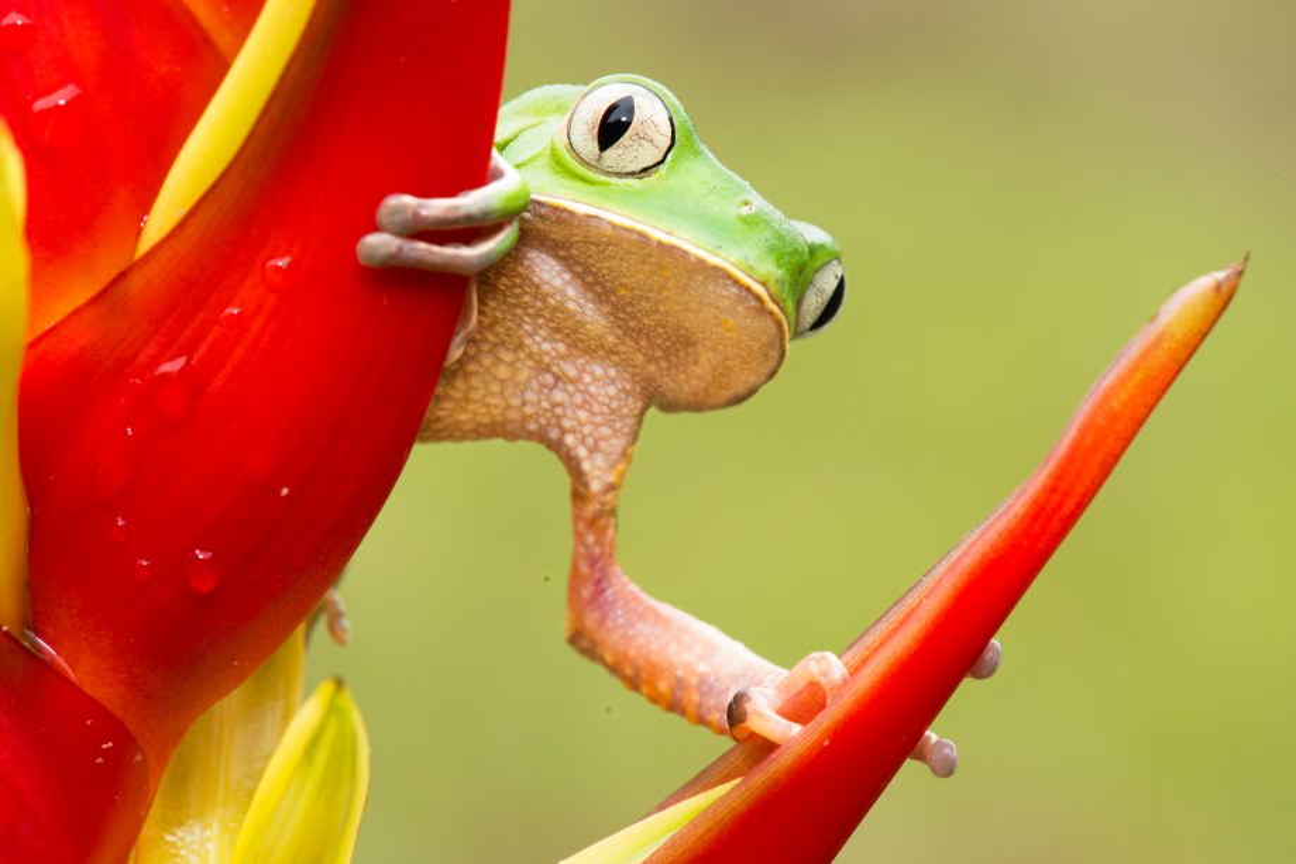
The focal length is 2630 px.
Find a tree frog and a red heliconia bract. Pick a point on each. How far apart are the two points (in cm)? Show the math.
Tree frog: pixel (622, 346), depth ≈ 19.2 cm
Red heliconia bract: pixel (937, 625), depth ≈ 16.3 cm
Gap in the image plane ≈ 2.7 cm
Depth gap = 19.2 - 16.3 = 2.9 cm
Straight-line distance = sqrt(gap in the image plane^2 + depth gap^2) = sqrt(2.7^2 + 2.9^2) = 4.0 cm
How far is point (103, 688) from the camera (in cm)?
15.6
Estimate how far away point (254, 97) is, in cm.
14.8
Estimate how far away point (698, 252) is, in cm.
18.2
